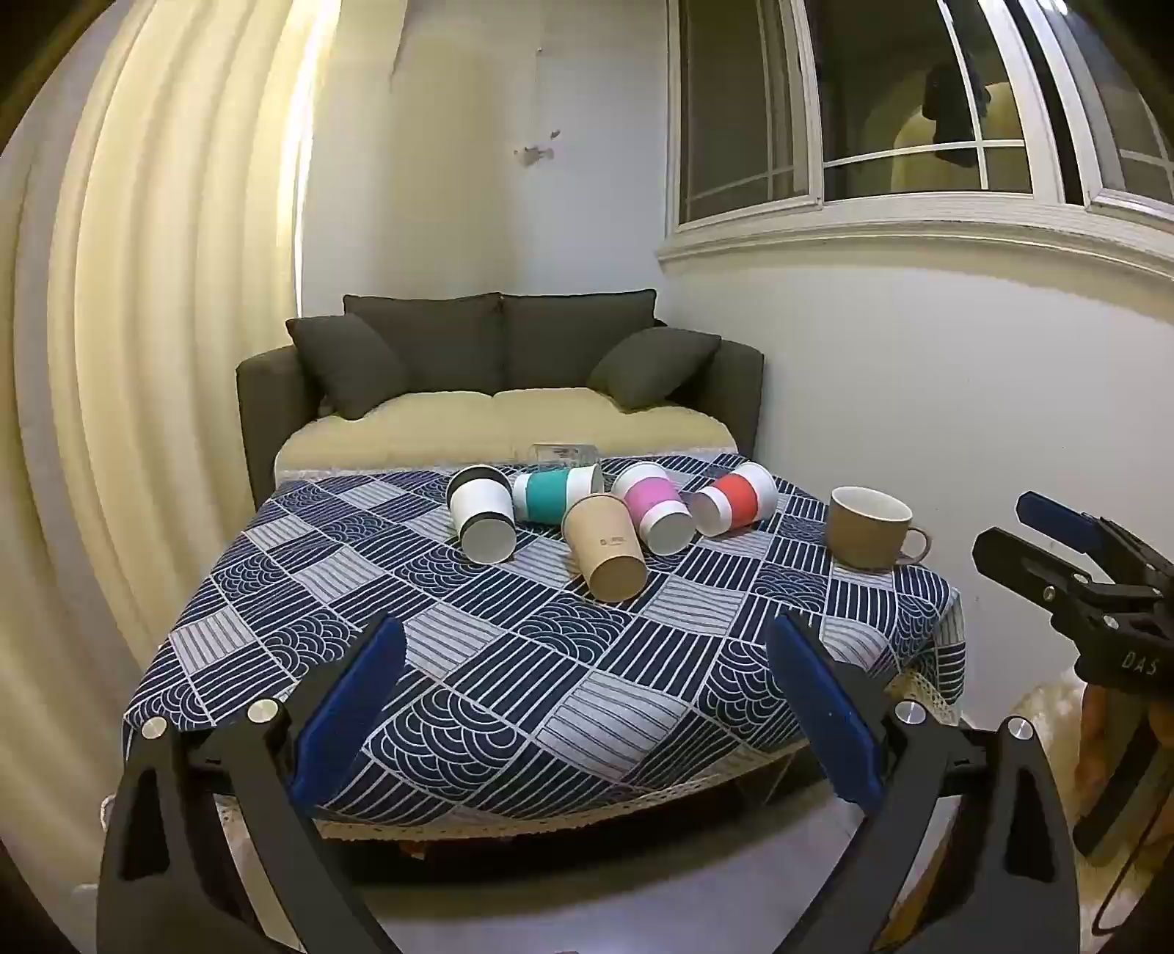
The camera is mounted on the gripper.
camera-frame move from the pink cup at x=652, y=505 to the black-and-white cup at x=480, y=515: 166 millimetres to the left, 8 millimetres down and 42 millimetres back
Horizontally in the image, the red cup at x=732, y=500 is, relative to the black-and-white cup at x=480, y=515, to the right.
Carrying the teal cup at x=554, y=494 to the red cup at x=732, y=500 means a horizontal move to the right in the frame.
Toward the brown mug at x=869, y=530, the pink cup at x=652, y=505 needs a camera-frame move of 225 millimetres to the right, 25 millimetres down and 52 millimetres back.
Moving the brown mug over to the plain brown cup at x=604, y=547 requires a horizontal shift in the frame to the left.
